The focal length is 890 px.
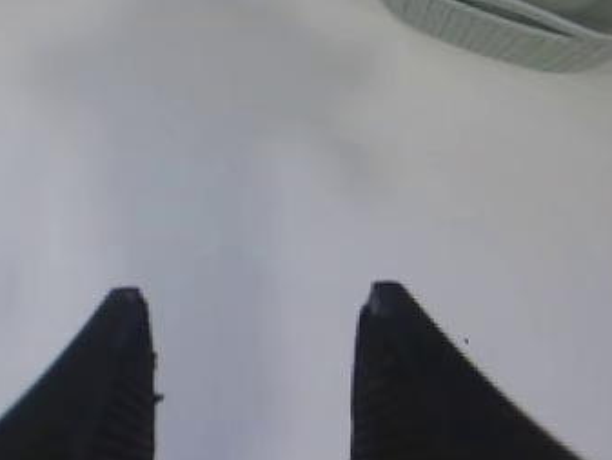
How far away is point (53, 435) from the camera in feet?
0.27

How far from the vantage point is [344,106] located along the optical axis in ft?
1.56

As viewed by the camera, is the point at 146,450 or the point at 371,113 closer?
the point at 146,450

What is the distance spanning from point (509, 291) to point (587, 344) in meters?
0.04

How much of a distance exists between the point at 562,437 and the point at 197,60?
0.26 m

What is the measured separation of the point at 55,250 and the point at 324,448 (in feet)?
0.55

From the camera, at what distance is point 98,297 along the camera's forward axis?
45.6 centimetres

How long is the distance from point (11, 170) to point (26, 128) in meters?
0.02

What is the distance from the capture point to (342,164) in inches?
18.49

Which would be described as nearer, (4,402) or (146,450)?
(146,450)

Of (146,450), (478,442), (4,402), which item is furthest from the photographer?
(4,402)

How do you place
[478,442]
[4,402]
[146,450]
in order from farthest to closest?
[4,402] > [146,450] > [478,442]

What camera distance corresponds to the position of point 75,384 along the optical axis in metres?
0.09

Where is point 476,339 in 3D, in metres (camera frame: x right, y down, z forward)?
(0.084, 0.053, 0.458)

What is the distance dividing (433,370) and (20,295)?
1.291 feet

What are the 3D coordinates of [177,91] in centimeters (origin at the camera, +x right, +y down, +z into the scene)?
(-7.0, -7.4, 47.3)

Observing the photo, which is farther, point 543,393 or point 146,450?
point 543,393

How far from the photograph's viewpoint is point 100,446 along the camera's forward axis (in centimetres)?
8.7

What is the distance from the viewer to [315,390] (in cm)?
45.2

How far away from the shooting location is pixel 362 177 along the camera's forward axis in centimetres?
46.9

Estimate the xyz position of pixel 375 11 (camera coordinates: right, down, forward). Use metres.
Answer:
(0.038, -0.120, 0.482)

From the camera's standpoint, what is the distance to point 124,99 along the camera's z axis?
18.56 inches

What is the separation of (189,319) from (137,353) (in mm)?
357
